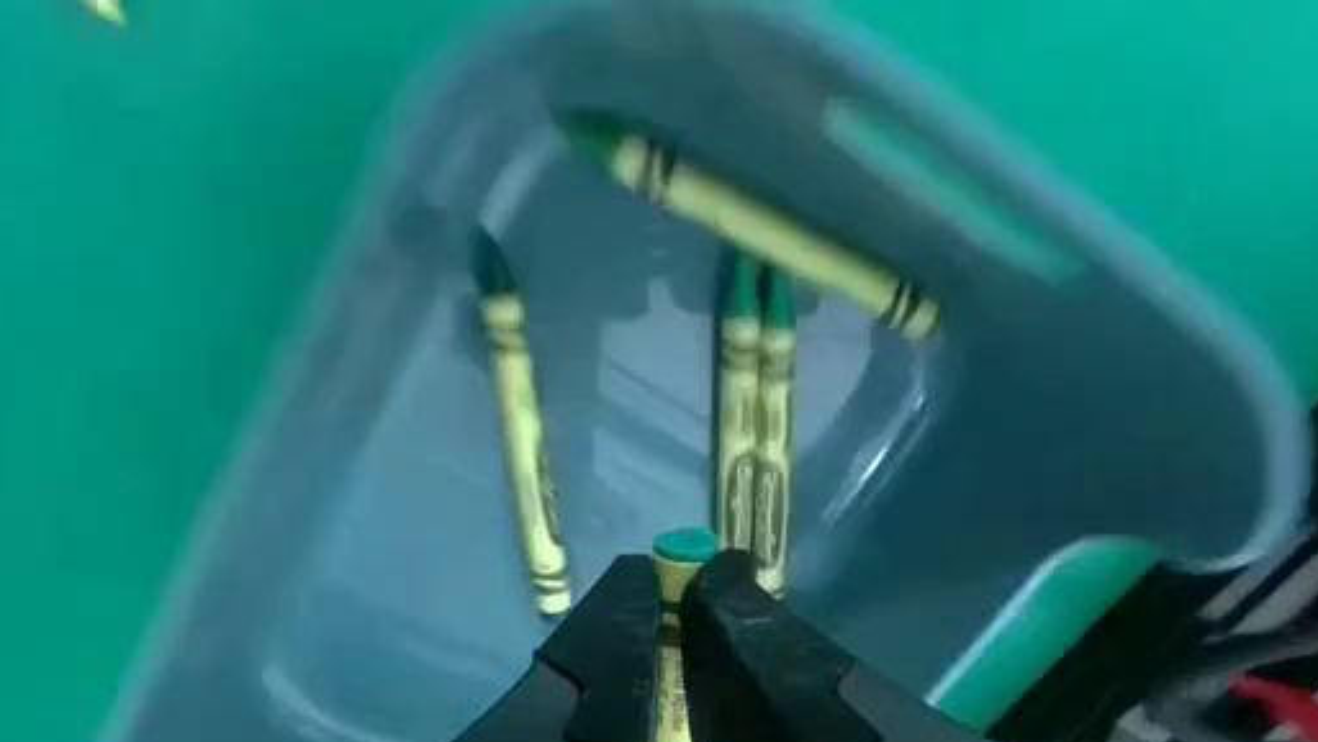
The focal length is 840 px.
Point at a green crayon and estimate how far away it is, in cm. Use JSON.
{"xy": [648, 168], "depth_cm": 16.8}
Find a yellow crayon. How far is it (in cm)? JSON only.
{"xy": [499, 296], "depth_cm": 17.2}
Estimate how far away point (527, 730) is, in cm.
6.3
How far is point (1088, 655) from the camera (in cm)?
22.3
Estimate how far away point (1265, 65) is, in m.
0.17
